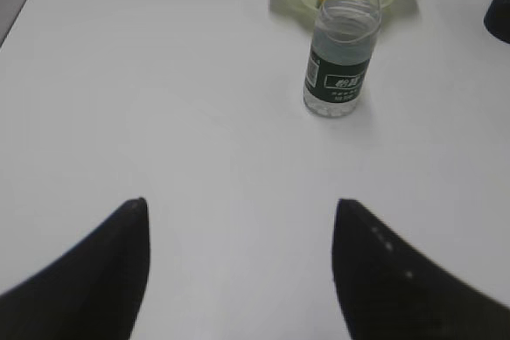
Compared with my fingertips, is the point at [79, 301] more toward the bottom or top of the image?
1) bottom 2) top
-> 1)
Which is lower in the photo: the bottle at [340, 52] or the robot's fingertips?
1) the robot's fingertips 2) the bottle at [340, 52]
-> 1)
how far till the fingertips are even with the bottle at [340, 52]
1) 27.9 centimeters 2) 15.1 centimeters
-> 1)
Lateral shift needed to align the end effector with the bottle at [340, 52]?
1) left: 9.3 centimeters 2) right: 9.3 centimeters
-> 2)
